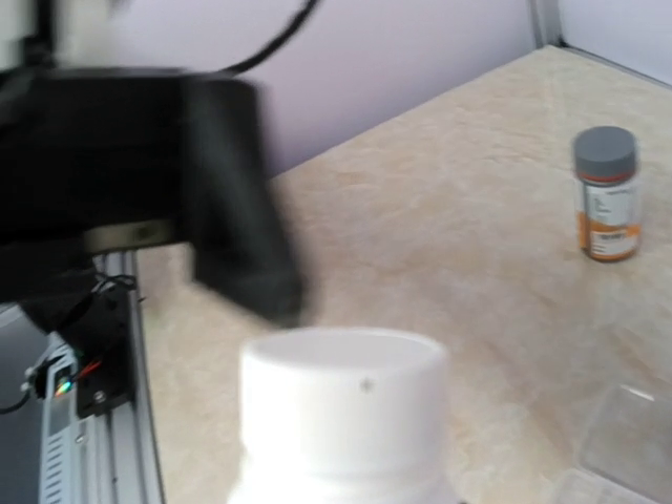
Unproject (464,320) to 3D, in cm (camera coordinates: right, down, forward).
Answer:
(11.4, 5.9, 44.8)

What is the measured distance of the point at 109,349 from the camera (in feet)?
1.84

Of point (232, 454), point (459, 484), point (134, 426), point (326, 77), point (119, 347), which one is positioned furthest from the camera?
point (326, 77)

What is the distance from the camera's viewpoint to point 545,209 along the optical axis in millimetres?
513

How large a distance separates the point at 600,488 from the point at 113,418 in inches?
16.99

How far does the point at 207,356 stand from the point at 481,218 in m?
0.31

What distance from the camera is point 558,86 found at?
67.9 cm

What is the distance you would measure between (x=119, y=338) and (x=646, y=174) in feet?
1.94

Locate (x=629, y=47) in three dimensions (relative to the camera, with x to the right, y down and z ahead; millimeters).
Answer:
(420, -288, 668)

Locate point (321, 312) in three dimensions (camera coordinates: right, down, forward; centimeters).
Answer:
(-0.9, 5.8, 51.4)

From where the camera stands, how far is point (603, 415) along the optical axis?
1.122 feet

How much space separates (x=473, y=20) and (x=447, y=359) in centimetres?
57.8

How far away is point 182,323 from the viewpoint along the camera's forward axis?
57.2 centimetres

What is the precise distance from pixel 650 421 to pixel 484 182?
0.32 meters

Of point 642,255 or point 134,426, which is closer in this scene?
point 642,255

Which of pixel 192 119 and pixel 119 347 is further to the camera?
pixel 119 347

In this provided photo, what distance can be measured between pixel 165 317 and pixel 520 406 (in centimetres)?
39.5

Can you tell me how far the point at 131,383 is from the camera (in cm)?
51.5

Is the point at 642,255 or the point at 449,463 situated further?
the point at 642,255

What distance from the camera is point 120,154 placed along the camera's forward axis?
5.95 inches

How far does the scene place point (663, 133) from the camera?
53.5 centimetres

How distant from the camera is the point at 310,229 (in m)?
0.62

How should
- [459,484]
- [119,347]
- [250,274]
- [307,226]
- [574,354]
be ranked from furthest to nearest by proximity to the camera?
[307,226] > [119,347] > [574,354] > [459,484] > [250,274]
